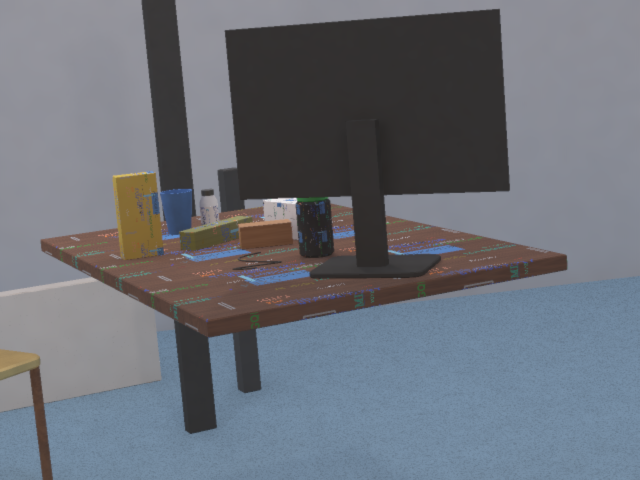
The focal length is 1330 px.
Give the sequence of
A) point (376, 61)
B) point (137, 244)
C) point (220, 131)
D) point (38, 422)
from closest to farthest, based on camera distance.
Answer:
1. point (376, 61)
2. point (137, 244)
3. point (38, 422)
4. point (220, 131)

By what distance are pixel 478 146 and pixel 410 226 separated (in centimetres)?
56.8

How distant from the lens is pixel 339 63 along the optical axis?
95.77 inches

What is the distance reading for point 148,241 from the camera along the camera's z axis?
280.6 cm

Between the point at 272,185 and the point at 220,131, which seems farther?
the point at 220,131

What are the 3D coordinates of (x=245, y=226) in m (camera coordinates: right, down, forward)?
(-0.157, -0.028, 2.802)

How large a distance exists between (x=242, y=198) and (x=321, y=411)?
6.581ft

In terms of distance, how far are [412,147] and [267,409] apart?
2.244 meters

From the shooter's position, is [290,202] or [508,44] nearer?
[290,202]

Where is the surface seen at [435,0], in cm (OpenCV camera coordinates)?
(49.7, -103.1, 573.7)

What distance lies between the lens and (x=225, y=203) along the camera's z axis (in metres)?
4.607

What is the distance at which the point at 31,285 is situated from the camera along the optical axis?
5.653 meters

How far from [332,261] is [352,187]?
0.174 meters

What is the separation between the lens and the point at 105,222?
5661mm

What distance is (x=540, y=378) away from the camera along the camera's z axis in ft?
15.120

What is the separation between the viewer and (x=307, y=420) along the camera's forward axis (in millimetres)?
4352

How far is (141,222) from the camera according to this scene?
2795 millimetres

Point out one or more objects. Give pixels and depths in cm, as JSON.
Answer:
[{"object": "monitor", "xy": [370, 119], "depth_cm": 242.7}, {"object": "box", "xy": [138, 215], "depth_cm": 279.1}]
